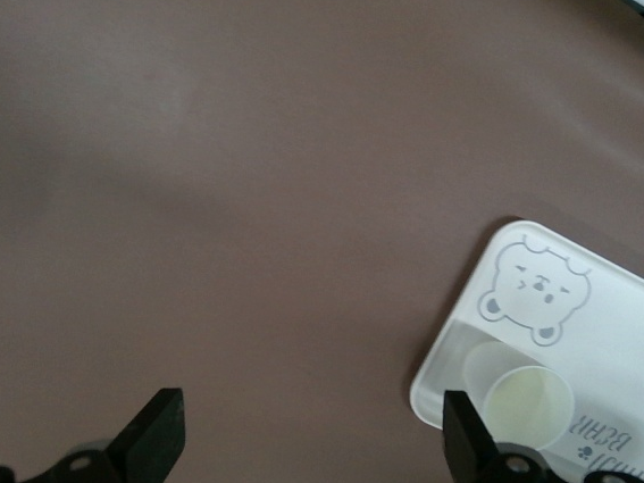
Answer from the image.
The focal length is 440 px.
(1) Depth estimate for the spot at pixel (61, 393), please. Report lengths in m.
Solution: 0.429 m
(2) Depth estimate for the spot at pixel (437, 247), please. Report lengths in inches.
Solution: 16.2 in
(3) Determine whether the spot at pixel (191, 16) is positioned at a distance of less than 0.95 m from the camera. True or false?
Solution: true
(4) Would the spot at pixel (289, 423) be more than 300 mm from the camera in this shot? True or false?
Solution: true
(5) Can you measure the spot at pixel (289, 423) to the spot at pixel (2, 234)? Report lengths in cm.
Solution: 31.7 cm
